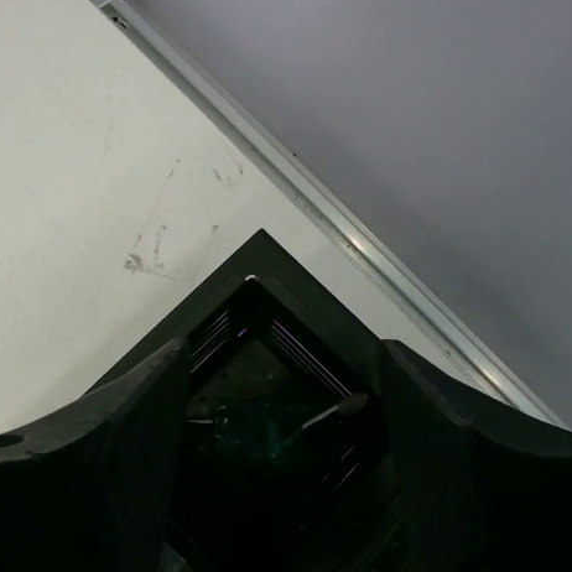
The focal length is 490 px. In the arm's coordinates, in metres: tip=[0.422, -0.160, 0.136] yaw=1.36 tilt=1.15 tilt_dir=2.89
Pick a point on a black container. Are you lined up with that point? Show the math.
Black container: pixel (256, 269)
Spot straight below the gripper: (264, 389)
Offset right in the image: about -0.007 m
Offset up in the image: about 0.033 m
Image right, in the arm's axes = (cos(yaw), sin(yaw)) = (cos(1.36), sin(1.36)) = (0.209, 0.978)
Image up, in the arm's axes = (-sin(yaw), cos(yaw)) = (-0.978, 0.209)
Move = offset right * image right + offset up * image up = -0.007 * (0.209, 0.978) + 0.033 * (-0.978, 0.209) = (-0.034, 0.000) m
Goal = tip + move = (0.422, -0.160) + (-0.034, 0.000) = (0.388, -0.160) m
Length of the move = sqrt((-0.034)^2 + 0.000^2) = 0.034 m
Lined up (within 0.02 m)? 0.034 >= 0.02, so no
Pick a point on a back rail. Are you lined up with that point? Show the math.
Back rail: pixel (381, 269)
Spot straight below the gripper: (264, 389)
Offset right in the image: about 0.083 m
Offset up in the image: about 0.085 m
Image right, in the arm's axes = (cos(yaw), sin(yaw)) = (cos(1.36), sin(1.36)) = (0.209, 0.978)
Image up, in the arm's axes = (-sin(yaw), cos(yaw)) = (-0.978, 0.209)
Move = offset right * image right + offset up * image up = 0.083 * (0.209, 0.978) + 0.085 * (-0.978, 0.209) = (-0.066, 0.099) m
Goal = tip + move = (0.422, -0.160) + (-0.066, 0.099) = (0.356, -0.061) m
Length of the move = sqrt((-0.066)^2 + 0.099^2) = 0.119 m
Lined up (within 0.02 m)? 0.119 >= 0.02, so no
